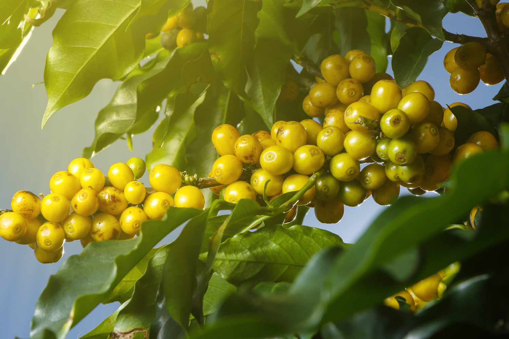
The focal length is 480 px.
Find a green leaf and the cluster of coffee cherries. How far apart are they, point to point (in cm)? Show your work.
Green leaf: at (270, 253), depth ≈ 18.4 cm
Cluster of coffee cherries: at (347, 143), depth ≈ 19.2 cm
Difference in the image plane ≈ 5.3 cm
Depth difference = 19.2 − 18.4 = 0.8 cm
Distance = √(difference in the image plane² + depth difference²) = √(5.3² + 0.8²) = 5.4 cm
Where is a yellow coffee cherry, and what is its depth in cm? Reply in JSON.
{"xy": [276, 160], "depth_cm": 19.4}
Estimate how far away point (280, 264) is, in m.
0.184
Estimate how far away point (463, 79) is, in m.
0.213
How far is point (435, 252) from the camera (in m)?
0.112
